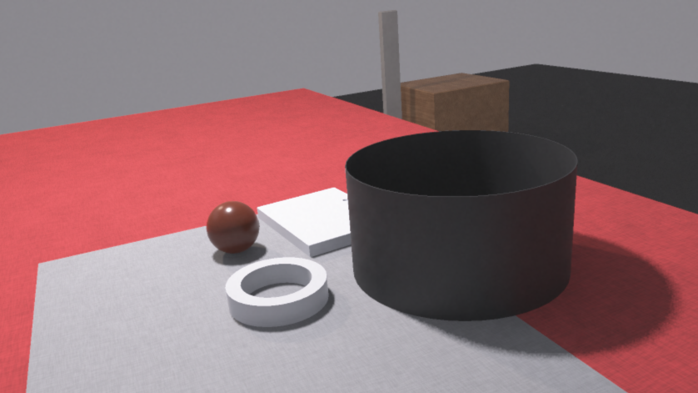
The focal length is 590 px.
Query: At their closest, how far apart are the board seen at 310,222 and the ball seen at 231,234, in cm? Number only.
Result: 3.6
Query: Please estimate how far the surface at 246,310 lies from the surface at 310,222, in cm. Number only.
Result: 22.7
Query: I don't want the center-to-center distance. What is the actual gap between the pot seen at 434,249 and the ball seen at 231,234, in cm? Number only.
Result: 12.8
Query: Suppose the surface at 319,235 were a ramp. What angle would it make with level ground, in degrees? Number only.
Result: 0
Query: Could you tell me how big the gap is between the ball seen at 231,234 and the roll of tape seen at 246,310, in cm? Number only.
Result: 6.4
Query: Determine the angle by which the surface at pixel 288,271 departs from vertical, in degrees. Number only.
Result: 0
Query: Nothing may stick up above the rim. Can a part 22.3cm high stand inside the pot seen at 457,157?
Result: No
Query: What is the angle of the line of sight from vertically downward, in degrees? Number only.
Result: 70
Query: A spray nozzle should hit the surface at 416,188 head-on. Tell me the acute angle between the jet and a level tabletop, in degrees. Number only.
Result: 0
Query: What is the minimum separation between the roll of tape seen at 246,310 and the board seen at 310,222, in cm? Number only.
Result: 5.0
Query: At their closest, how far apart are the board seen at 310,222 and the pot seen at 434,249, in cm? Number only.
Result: 0.5
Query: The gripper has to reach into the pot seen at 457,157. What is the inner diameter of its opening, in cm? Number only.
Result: 24.1
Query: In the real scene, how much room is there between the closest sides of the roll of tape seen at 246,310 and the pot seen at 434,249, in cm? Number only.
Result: 3.5
